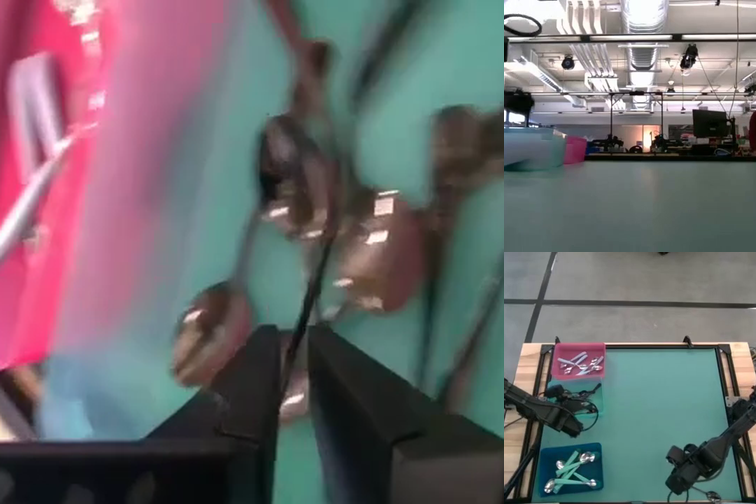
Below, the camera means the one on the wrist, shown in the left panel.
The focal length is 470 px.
Question: Measure the gap from the fingertips to the thin dark-handled spoon seen at 312,288.
Answer: approximately 4.0 inches

